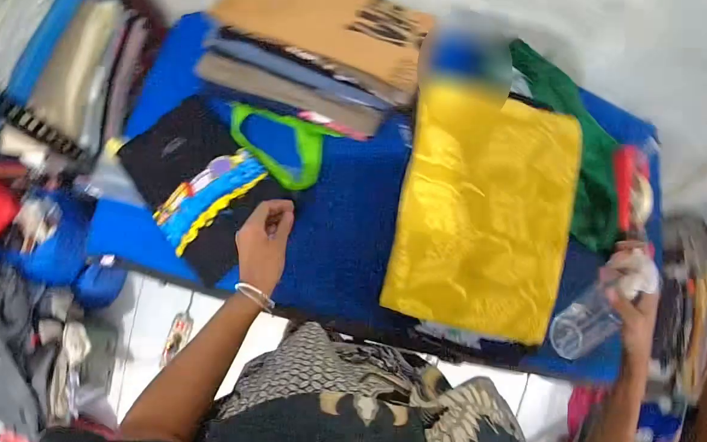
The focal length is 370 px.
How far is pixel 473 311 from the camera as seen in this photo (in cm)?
38.0

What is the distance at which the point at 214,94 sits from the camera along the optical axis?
62.1 centimetres

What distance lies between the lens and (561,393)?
1233 millimetres

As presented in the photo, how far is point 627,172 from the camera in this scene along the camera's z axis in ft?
1.661

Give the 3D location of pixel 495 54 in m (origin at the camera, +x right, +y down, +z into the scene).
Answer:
(0.237, -0.266, 0.523)

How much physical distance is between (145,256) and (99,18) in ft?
1.532

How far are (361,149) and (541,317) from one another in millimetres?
356

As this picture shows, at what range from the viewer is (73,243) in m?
0.976

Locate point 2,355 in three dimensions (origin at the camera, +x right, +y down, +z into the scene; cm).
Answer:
(-105.6, 39.5, 68.9)

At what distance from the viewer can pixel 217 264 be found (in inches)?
22.05

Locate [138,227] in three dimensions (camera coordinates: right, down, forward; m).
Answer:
(-0.372, 0.005, 0.571)

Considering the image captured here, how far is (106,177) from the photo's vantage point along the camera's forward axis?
0.578 meters

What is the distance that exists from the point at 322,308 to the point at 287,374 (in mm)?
280

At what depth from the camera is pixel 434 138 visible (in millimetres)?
410

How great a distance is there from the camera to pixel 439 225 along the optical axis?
1.289ft
